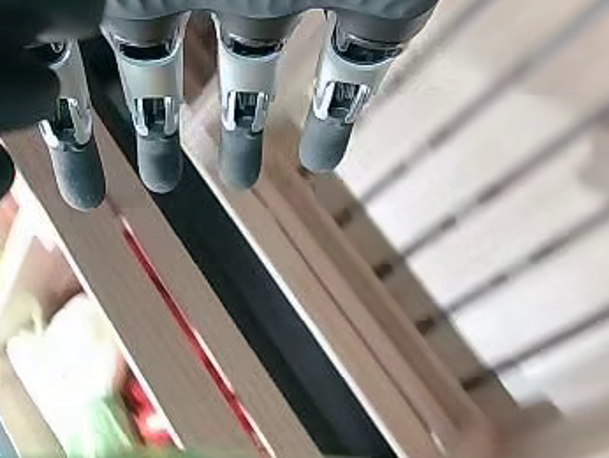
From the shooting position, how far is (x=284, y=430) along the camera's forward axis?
0.50 meters

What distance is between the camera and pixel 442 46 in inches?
24.78

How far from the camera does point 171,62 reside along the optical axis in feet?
0.48

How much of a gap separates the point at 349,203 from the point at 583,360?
0.928ft

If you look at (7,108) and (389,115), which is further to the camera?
(389,115)

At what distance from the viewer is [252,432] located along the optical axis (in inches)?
18.95

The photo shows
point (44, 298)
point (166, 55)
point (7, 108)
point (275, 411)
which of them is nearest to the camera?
point (7, 108)

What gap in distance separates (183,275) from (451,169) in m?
0.29

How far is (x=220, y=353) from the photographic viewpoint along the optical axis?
51.5 cm

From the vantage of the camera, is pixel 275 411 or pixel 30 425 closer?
pixel 275 411

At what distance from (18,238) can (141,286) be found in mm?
152

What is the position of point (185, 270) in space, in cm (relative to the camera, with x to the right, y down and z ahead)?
(-11.9, 4.1, 55.8)

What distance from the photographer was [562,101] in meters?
0.58

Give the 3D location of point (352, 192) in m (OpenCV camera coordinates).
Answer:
(0.053, -0.038, 0.681)

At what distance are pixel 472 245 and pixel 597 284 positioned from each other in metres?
0.11

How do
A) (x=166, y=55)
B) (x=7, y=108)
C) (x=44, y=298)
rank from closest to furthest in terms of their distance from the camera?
(x=7, y=108) → (x=166, y=55) → (x=44, y=298)

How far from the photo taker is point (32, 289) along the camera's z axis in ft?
2.00

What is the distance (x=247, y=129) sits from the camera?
0.18 m

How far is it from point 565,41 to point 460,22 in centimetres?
9.6

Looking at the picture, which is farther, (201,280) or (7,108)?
(201,280)

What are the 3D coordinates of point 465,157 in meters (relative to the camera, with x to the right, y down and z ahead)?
(0.157, -0.067, 0.622)

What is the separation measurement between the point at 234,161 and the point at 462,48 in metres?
0.49

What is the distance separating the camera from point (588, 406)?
1.887 feet
